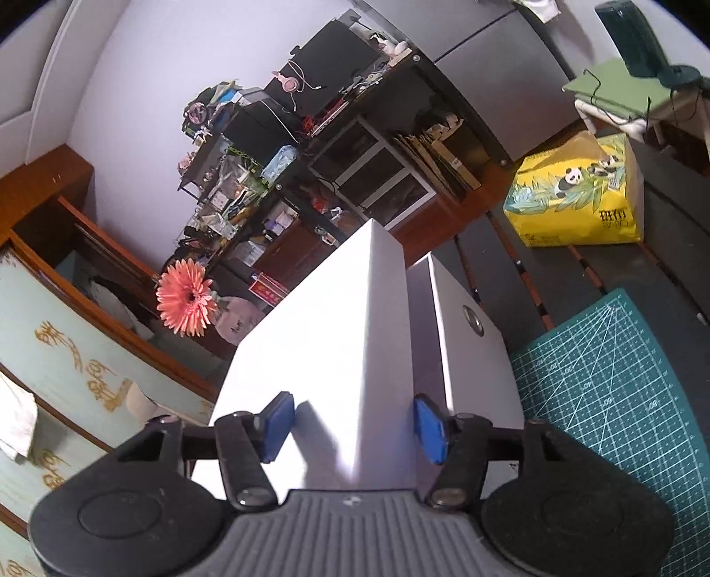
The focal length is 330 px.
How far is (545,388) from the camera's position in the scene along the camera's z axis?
219 millimetres

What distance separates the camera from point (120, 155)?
1.868 m

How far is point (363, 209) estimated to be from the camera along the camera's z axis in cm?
194.2

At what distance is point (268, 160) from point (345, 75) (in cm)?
65.0

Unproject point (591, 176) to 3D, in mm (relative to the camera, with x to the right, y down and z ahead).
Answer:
(201, -124, 205)

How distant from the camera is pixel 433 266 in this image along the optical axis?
227 millimetres

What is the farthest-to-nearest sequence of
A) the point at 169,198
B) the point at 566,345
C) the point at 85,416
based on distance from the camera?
the point at 169,198 > the point at 85,416 > the point at 566,345

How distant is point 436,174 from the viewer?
1.457 m

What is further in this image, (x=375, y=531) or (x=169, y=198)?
(x=169, y=198)

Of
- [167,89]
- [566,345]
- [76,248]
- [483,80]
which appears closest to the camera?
[566,345]

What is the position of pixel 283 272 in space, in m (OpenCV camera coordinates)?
(-0.450, -0.323, 2.095)

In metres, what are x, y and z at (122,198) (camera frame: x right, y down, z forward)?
(-1.921, -1.035, 2.122)

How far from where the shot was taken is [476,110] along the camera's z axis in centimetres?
115.0

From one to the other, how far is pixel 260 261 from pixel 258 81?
1.167 m

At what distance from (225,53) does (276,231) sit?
4.060 feet

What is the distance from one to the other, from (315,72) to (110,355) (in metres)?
2.058

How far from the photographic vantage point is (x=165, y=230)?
7.512 feet

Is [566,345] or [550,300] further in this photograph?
[550,300]

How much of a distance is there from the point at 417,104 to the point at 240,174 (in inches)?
45.01

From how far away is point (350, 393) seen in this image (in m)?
0.122

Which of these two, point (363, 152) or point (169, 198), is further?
point (169, 198)

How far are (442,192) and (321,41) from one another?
1.136 m

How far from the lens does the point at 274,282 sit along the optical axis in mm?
2164
